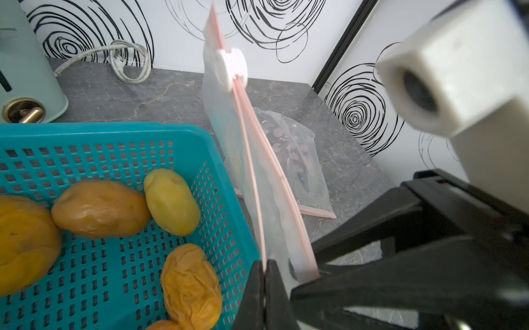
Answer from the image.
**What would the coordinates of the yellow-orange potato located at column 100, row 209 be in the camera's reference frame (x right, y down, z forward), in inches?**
(-6.9, 1.7, 7.9)

